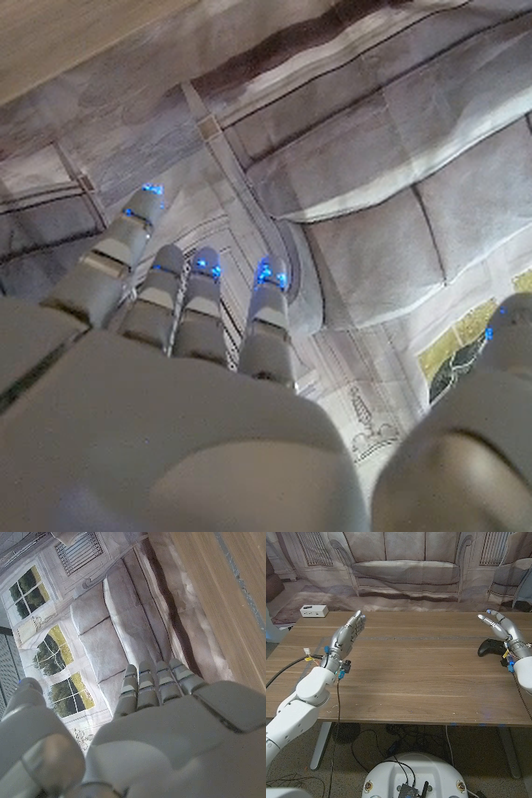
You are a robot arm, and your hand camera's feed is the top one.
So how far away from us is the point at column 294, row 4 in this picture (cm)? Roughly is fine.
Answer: 53 centimeters
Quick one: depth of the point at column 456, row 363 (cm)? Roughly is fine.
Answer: 66 centimeters
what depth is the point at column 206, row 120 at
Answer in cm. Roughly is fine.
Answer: 51 centimeters
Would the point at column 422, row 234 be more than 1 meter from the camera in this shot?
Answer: No
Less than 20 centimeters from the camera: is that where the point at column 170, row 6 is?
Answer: No
